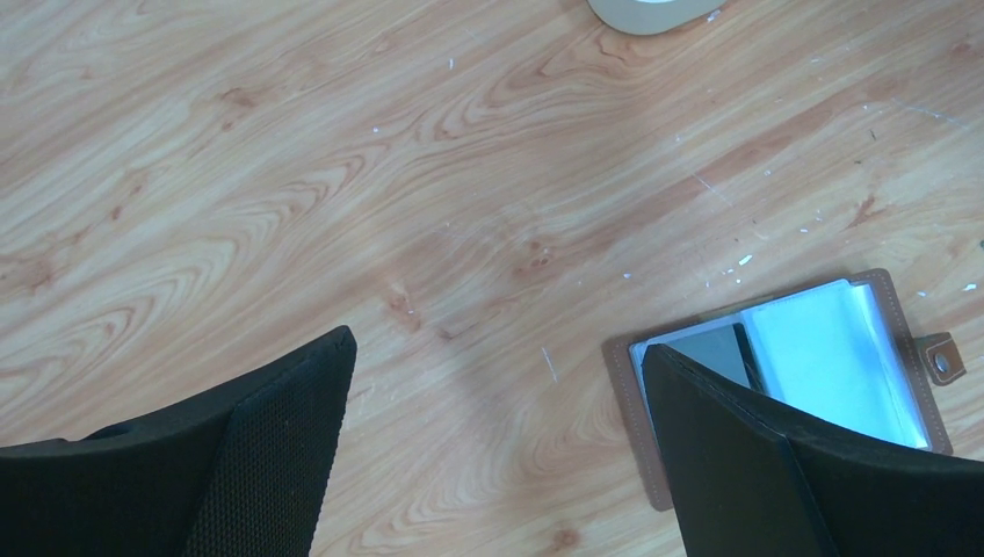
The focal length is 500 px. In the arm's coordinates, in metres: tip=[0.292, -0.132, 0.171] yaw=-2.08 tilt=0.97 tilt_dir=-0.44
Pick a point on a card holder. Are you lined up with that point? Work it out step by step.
Card holder: at (931, 359)
Where the gripper would land if it went straight down: (528, 338)
Error right in the picture: about 0.213 m
Error up in the picture: about -0.007 m
Picture right, in the arm's axes = (cos(yaw), sin(yaw)) = (cos(-2.08), sin(-2.08)) = (-0.487, -0.873)
Picture up, in the arm's axes = (-sin(yaw), cos(yaw)) = (0.873, -0.487)
Move = error right * picture right + error up * picture up = 0.213 * (-0.487, -0.873) + (-0.007) * (0.873, -0.487) = (-0.110, -0.183) m
Target = tip + move = (0.292, -0.132) + (-0.110, -0.183) = (0.182, -0.315) m
Distance to move = sqrt((-0.110)^2 + (-0.183)^2) = 0.214 m
Lined up (within 0.02 m)? 0.214 >= 0.02, so no
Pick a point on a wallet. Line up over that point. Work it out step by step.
Wallet: at (773, 341)
Where the gripper would land if it went straight down: (528, 338)
Error right in the picture: about 0.140 m
Error up in the picture: about 0.000 m
Picture right, in the arm's axes = (cos(yaw), sin(yaw)) = (cos(-2.08), sin(-2.08)) = (-0.487, -0.873)
Picture up, in the arm's axes = (-sin(yaw), cos(yaw)) = (0.873, -0.487)
Move = error right * picture right + error up * picture up = 0.140 * (-0.487, -0.873) + 0.000 * (0.873, -0.487) = (-0.068, -0.122) m
Target = tip + move = (0.292, -0.132) + (-0.068, -0.122) = (0.224, -0.254) m
Distance to move = sqrt((-0.068)^2 + (-0.122)^2) = 0.140 m
Lined up already (within 0.02 m)? 0.140 >= 0.02, so no
